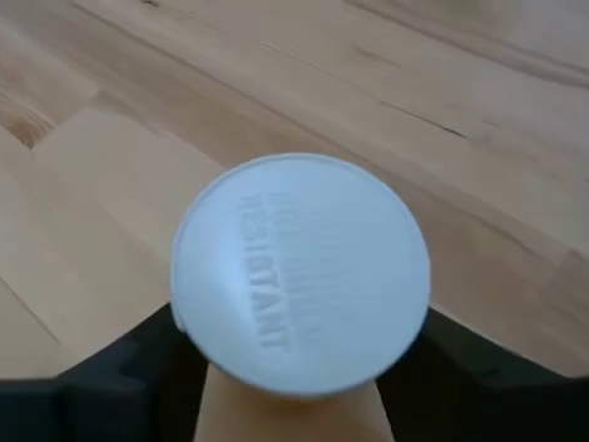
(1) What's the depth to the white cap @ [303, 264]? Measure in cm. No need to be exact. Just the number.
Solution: 7
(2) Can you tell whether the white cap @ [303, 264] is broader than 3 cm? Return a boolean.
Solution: True
